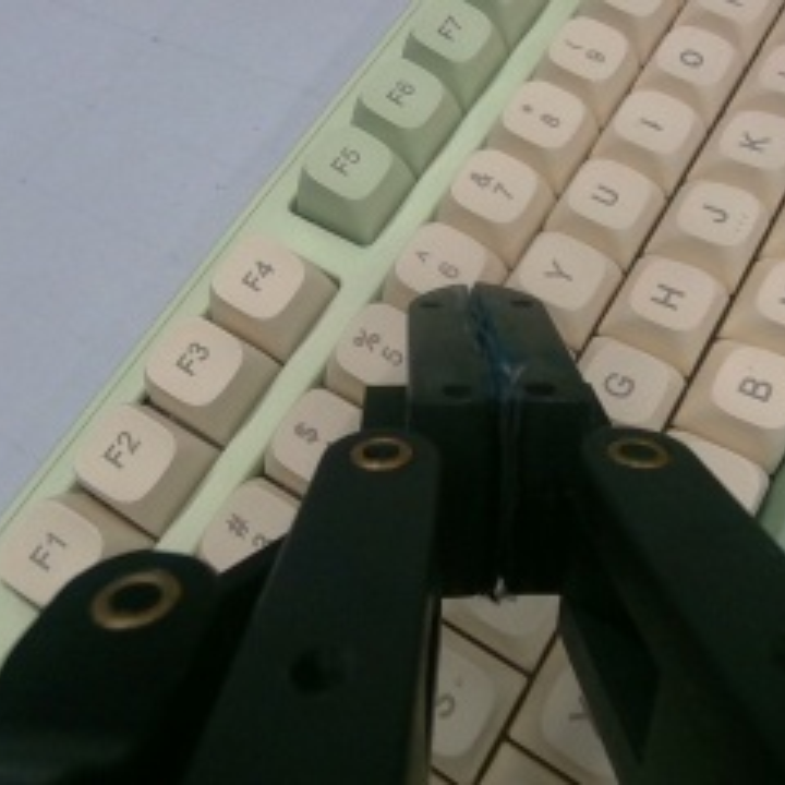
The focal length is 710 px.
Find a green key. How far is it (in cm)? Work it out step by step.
Pixel: (358, 178)
Endpoints: (308, 160), (396, 204)
Apparent size = √((396 − 308)² + (204 − 160)²) = 98 px
Physical size ≈ 1.8 cm
Distance = focal length × physical size / apparent size = 710 × 1.8 / 98 = 13.0 cm
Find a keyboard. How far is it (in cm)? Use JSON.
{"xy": [780, 188], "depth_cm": 13.2}
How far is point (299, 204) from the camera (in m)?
0.141
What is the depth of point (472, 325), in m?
0.102
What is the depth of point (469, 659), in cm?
10.4
